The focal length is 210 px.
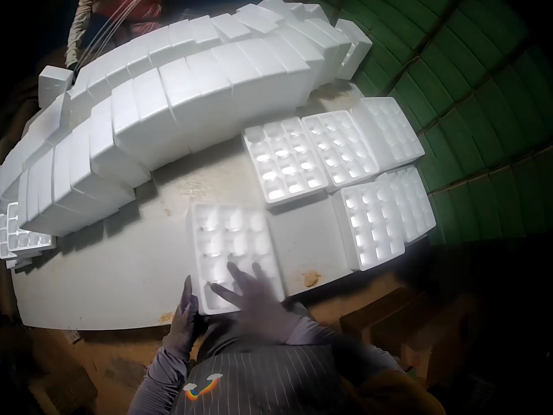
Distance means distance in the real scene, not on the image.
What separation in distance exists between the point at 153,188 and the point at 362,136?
681 millimetres

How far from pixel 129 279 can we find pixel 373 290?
5.370 feet

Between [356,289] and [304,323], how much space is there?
129.8cm

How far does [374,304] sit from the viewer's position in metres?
1.306

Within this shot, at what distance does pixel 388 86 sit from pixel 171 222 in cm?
92.2

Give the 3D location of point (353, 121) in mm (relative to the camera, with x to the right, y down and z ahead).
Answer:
(263, -291, 643)

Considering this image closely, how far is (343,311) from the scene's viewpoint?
1.343 m

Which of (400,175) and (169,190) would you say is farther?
(400,175)

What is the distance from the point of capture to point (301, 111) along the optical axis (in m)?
0.677

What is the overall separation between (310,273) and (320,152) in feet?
1.140

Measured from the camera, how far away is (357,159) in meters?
0.622

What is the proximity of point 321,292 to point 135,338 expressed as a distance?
129.4cm

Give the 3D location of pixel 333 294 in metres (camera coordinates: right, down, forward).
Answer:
(0.415, 0.620, 1.403)

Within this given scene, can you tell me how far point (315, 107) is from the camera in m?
0.720

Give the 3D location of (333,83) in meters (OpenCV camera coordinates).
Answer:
(0.246, -0.518, 0.758)

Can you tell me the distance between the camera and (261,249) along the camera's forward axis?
0.472 meters

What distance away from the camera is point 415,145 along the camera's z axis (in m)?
0.589

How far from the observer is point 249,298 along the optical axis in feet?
1.225

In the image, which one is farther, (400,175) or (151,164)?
(400,175)

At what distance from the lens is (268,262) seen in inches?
18.26
